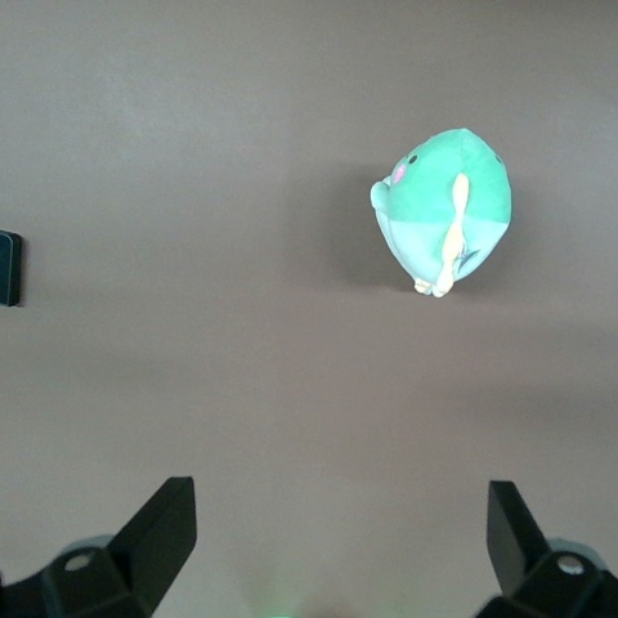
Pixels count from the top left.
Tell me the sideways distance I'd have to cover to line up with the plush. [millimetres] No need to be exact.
My estimate is 65 millimetres to the right.
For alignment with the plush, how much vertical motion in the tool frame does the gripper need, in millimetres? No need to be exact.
Approximately 109 millimetres up.
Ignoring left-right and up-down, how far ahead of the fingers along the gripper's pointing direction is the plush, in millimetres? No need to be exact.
234 millimetres or so.
